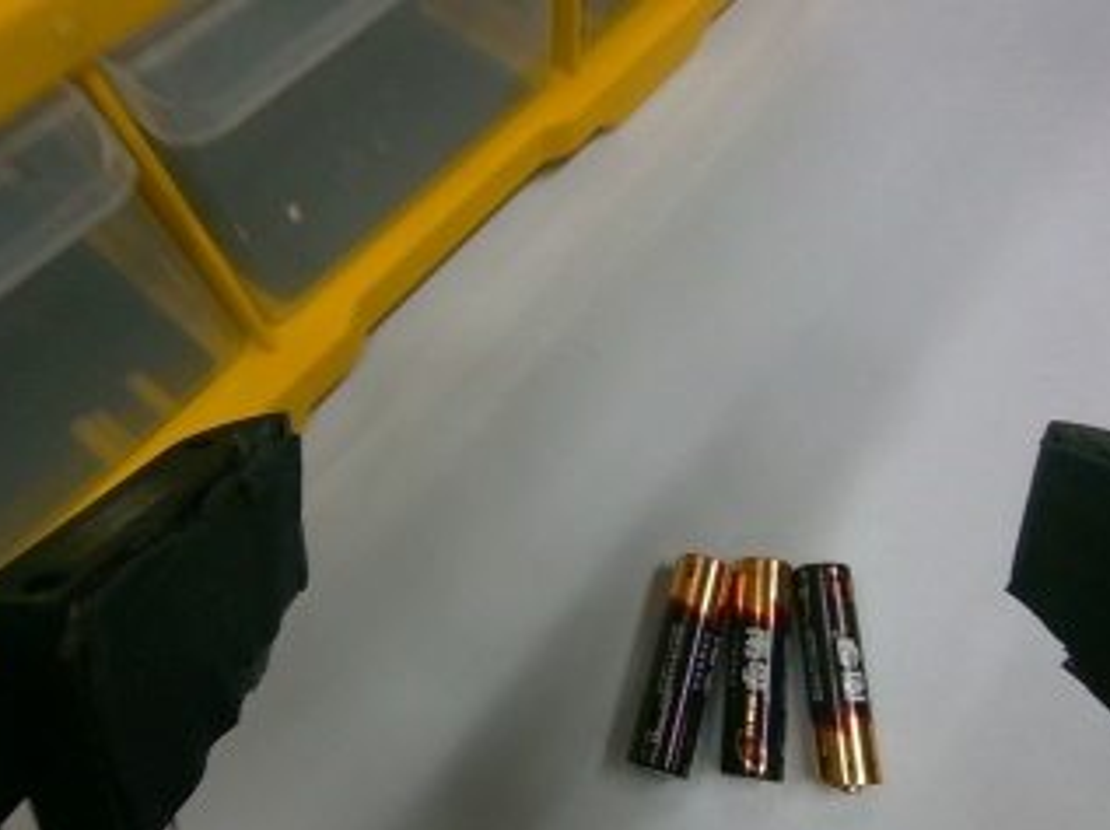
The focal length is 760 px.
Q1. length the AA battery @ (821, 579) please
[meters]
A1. 0.048 meters

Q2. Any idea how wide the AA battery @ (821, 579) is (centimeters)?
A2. 1.3 centimeters

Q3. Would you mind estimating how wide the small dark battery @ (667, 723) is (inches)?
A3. 0.5 inches

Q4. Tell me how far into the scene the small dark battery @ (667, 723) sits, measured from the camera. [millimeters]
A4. 166 millimeters

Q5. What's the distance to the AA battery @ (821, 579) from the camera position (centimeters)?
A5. 17.9 centimeters

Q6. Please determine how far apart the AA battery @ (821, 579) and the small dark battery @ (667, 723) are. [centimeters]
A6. 4.9 centimeters

